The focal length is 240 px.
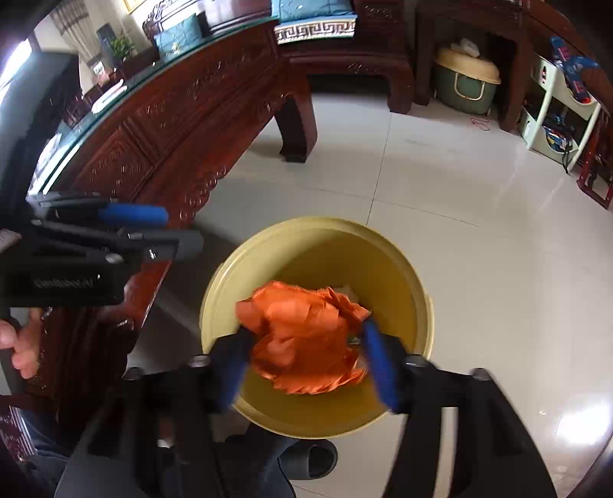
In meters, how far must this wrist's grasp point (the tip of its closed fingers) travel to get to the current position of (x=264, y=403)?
0.21

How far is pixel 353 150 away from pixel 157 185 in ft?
2.17

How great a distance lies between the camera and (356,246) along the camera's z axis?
1.070 feet

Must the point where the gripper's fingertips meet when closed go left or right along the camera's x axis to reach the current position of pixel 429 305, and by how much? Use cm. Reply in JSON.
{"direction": "right", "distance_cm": 14.0}

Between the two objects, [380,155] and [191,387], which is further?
[380,155]

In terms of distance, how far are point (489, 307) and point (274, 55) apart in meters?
0.84

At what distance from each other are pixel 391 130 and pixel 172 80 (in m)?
0.80

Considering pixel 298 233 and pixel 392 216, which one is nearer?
pixel 298 233

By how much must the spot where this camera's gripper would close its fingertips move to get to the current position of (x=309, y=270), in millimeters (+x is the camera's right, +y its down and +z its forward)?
(7, -12, 303)

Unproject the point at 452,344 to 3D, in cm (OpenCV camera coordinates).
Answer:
(33.6, 20.1, 43.4)

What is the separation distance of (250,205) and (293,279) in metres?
0.37

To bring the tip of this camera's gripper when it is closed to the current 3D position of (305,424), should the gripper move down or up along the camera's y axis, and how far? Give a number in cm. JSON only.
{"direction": "down", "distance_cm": 15.1}

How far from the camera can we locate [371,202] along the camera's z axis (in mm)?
643

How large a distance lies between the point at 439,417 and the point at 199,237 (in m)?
0.14

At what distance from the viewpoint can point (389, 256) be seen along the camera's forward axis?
282mm

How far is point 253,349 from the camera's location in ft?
0.36

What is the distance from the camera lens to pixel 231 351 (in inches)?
3.73

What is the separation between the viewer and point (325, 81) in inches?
40.55

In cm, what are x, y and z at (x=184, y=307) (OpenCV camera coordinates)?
(-34.4, 14.2, 59.8)

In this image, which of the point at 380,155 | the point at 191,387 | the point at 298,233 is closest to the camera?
the point at 191,387

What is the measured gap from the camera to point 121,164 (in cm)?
23.4

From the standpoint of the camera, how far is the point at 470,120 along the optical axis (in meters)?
0.77

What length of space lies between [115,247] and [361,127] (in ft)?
3.11

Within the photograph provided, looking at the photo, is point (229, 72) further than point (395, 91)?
No

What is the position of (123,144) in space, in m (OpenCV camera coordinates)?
(-0.249, -0.154, 0.222)

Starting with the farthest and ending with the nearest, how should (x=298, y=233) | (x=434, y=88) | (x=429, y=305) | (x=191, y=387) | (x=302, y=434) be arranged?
(x=434, y=88) > (x=298, y=233) > (x=429, y=305) > (x=302, y=434) > (x=191, y=387)

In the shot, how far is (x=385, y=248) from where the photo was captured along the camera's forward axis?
0.936ft
